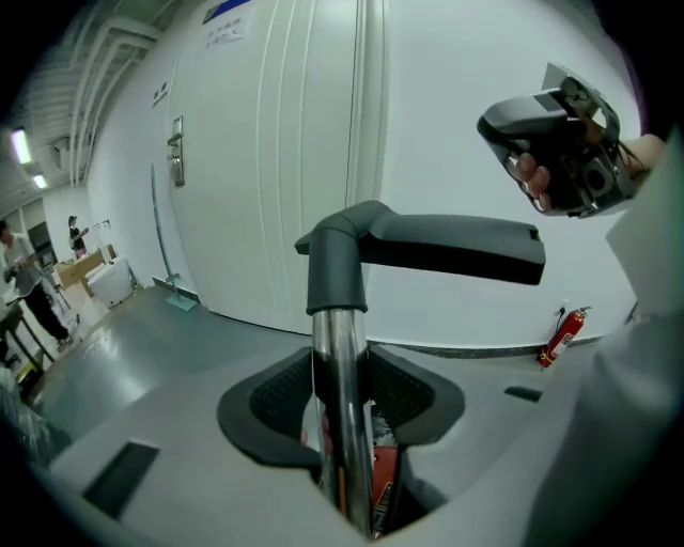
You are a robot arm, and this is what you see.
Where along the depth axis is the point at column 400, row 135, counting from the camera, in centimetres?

Approximately 37.2 centimetres.

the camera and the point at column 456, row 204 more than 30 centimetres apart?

Yes.

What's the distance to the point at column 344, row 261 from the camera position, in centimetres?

Looks like 10.4 centimetres.

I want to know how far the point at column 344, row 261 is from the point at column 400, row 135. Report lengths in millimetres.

My estimate is 506 millimetres.

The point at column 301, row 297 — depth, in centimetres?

Depth: 71.7 centimetres.

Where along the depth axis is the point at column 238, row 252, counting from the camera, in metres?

The depth is 0.649 metres.

